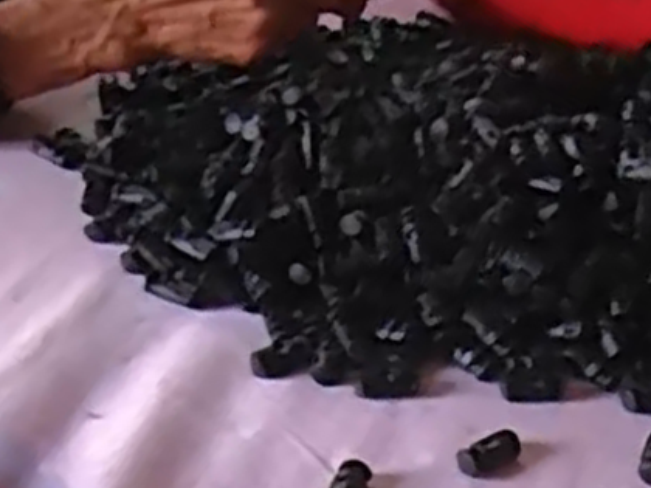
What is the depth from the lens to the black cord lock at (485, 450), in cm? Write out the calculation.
Opposite edges: (460, 470), (520, 440)
True size parallel to the image plane ≈ 2.8 cm
Apparent size = √((520 - 460)² + (470 - 440)²) = 67 px
Focal length ≈ 1140 px
Distance = focal length · true size / apparent size = 1140 · 2.8 / 67 = 47.6 cm
